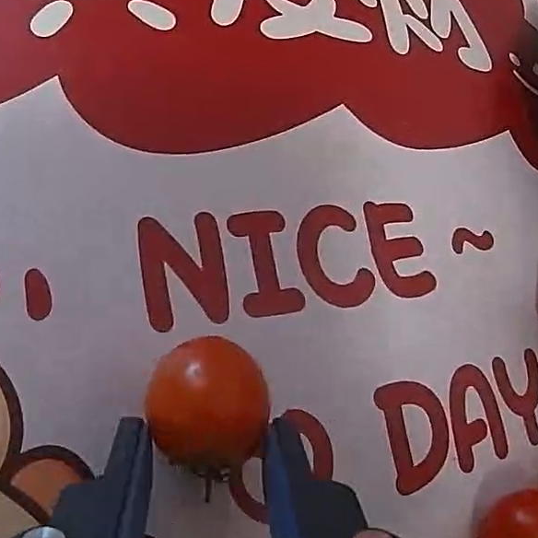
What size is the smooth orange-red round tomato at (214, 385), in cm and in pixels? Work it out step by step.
Real size ≈ 2.8 cm
Edge pixels: (187, 466), (229, 341)
Apparent size = sqrt((229 - 187)^2 + (466 - 341)^2) = 132 px
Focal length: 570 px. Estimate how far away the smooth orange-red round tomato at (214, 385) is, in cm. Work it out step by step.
Depth = focal length * real size / apparent size = 570 * 2.8 / 132 = 12.1 cm
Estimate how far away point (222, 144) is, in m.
0.165
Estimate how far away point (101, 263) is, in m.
0.144
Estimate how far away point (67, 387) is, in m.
0.132
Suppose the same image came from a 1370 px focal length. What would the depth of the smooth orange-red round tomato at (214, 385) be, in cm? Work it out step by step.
Depth = focal length * real size / apparent size = 1370 * 2.8 / 132 = 29.1 cm
